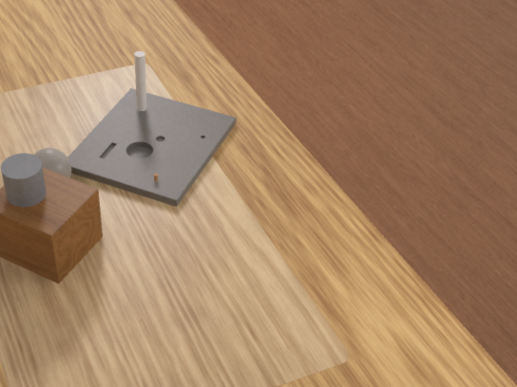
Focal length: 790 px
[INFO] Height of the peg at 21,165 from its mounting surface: 0.03 m
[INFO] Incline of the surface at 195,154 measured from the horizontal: 0°
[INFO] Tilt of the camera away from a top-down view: 49°
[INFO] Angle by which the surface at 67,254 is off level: 90°
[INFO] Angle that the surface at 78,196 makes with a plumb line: 90°
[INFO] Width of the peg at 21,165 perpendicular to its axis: 0.03 m
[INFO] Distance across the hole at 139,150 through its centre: 0.03 m
